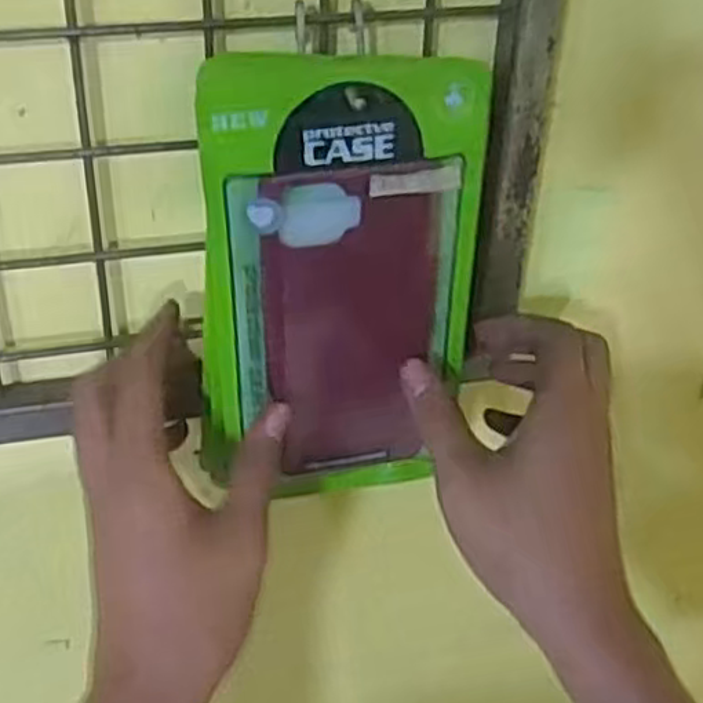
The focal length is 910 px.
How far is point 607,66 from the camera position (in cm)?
42.4

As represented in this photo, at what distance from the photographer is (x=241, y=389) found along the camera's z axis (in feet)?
1.318

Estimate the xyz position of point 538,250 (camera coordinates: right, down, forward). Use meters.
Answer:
(0.097, -0.053, 0.468)

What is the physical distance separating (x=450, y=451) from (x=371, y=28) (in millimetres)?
182

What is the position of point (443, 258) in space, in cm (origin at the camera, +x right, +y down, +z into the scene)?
(4.0, -4.0, 39.1)

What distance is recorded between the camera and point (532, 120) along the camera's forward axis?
39.5cm

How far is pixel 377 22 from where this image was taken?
1.249 feet

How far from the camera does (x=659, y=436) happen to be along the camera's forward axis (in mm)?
586

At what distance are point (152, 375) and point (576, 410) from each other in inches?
6.91

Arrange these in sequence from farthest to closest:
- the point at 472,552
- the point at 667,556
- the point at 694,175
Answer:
the point at 667,556
the point at 694,175
the point at 472,552

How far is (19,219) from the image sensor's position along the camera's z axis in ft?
1.290

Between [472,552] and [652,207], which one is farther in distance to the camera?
[652,207]

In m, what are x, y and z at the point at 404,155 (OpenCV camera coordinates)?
(0.021, -0.077, 0.349)

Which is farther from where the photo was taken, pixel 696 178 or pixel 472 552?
pixel 696 178

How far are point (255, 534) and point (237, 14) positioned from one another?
21.1 centimetres

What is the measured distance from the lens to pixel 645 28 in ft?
1.378

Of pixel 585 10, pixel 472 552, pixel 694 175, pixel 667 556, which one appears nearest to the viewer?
pixel 472 552

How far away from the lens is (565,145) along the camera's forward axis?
0.440 m

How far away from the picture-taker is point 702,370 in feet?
1.817

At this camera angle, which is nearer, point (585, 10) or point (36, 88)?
point (36, 88)

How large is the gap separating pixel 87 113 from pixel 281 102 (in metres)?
0.089

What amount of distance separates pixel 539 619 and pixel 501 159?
19.5cm

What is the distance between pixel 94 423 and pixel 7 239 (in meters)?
0.093
